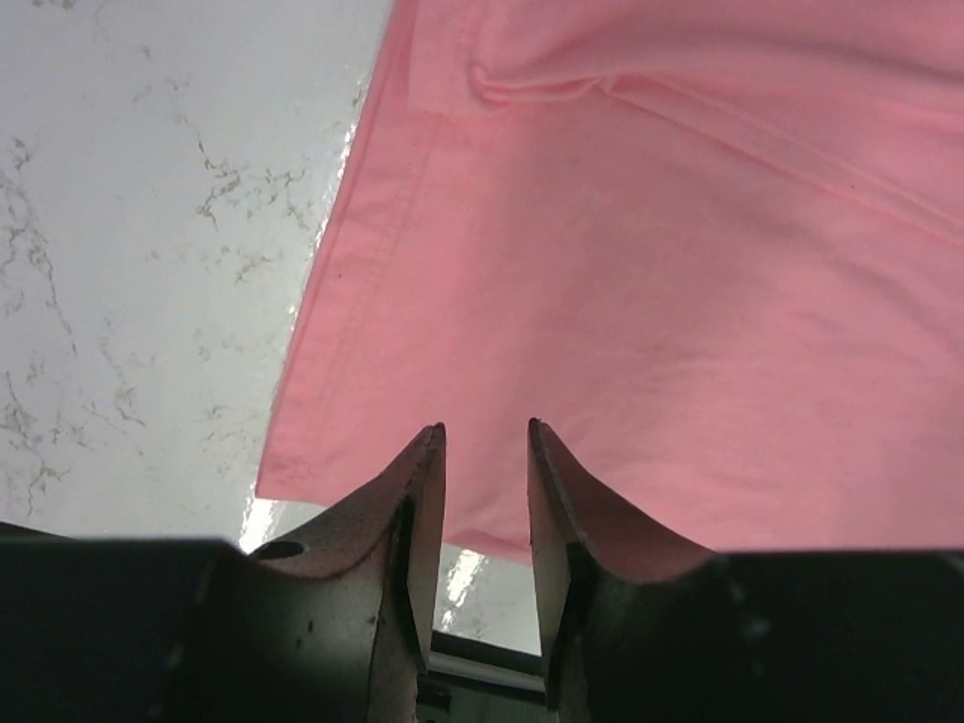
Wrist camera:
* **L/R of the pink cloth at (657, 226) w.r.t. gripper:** right
